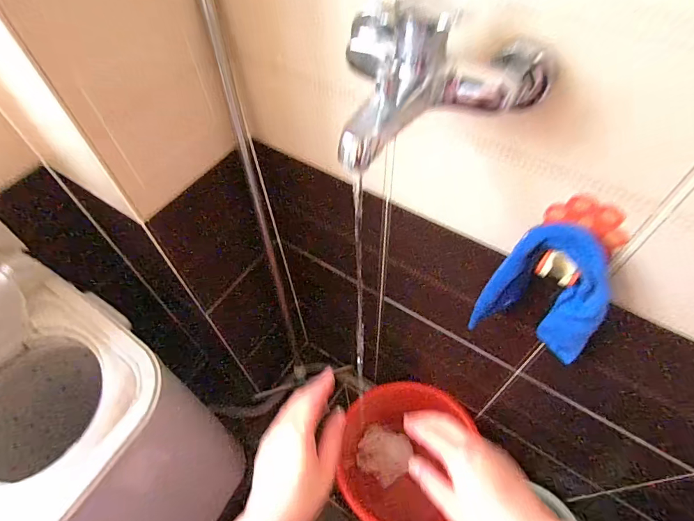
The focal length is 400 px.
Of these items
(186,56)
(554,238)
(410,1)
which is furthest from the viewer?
(186,56)

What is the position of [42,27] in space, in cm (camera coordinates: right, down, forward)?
(-30.6, -23.5, 40.5)

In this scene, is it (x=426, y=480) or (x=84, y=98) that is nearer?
(x=426, y=480)

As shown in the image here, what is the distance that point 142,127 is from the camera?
547 millimetres

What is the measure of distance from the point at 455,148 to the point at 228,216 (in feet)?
2.08

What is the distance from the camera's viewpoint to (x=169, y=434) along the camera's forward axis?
743 mm

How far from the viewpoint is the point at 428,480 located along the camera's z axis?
1.284 ft

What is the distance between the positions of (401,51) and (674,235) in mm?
327

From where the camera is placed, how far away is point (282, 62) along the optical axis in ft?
2.01

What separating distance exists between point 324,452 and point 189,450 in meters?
0.52

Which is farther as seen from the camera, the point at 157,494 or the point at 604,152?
the point at 157,494

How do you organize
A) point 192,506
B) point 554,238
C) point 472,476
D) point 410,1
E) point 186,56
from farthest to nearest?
point 192,506 > point 186,56 > point 554,238 > point 472,476 > point 410,1

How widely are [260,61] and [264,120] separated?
0.319ft

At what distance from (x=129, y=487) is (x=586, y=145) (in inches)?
30.90

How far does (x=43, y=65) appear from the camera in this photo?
0.41m

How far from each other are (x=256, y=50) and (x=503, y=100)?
402mm

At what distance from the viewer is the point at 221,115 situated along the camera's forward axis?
2.081 feet

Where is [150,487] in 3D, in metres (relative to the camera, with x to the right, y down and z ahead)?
(-0.329, 0.382, 0.674)

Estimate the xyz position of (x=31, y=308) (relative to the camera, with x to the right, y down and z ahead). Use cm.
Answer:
(-49.2, 7.5, 62.5)

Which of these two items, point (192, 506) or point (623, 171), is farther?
point (192, 506)

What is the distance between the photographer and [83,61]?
45.2 centimetres

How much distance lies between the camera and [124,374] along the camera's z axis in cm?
58.4

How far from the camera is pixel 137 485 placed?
2.130 feet
